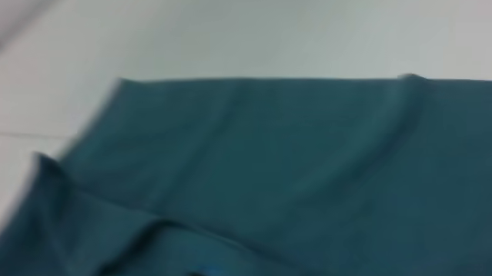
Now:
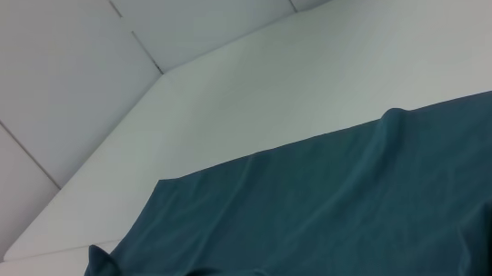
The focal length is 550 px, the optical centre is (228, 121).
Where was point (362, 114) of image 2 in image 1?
[369, 66]
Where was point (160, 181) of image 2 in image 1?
[119, 79]
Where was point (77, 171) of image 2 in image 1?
[18, 31]
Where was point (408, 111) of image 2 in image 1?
[427, 80]
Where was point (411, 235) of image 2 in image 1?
[420, 247]
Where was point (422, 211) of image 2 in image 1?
[435, 218]
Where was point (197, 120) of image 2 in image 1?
[168, 10]
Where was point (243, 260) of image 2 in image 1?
[216, 216]
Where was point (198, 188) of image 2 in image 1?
[166, 104]
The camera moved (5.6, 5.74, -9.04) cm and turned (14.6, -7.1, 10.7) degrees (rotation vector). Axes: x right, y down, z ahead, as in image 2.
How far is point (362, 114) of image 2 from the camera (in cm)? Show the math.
Match in image 1: (369, 66)
Lens distortion: small
Corrected for the turn = (369, 66) rotated by (-14.6, 7.1, -10.7) degrees = (444, 174)
Shift in x = 444 − 362 = 82 px
Pixels from centre = 444 − 228 = 216 px
Depth = (focal length × move right − pixels from centre × move ahead) / shift = (550 × 5.6 − 216 × (-9.04)) / 82 = (3080 − (-1952.64)) / 82 = 5032.64 / 82 = 61.4 cm
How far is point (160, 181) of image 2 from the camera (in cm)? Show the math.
Match in image 1: (119, 79)
Lens distortion: small
Corrected for the turn = (119, 79) rotated by (-14.6, 7.1, -10.7) degrees = (194, 234)
Shift in y = 234 − 181 = 53 px
Pixels from centre = 234 − 121 = 113 px
Depth = (focal length × move down − pixels from centre × move ahead) / shift = (550 × 5.74 − 113 × (-9.04)) / 53 = (3157 − (-1021.52)) / 53 = 4178.52 / 53 = 78.8 cm
